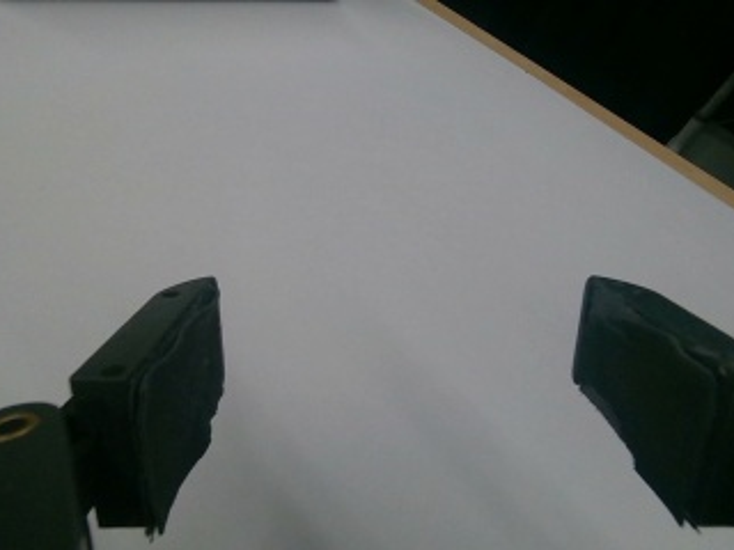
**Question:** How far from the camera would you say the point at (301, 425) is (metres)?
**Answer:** 0.154 metres

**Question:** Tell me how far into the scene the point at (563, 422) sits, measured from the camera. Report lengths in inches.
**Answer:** 7.3 inches

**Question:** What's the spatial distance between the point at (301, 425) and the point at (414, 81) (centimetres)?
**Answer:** 27.5 centimetres

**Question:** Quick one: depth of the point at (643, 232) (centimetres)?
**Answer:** 30.1 centimetres

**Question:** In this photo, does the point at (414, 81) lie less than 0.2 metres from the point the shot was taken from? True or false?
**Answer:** false

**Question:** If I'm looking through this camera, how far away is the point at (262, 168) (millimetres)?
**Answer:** 234 millimetres

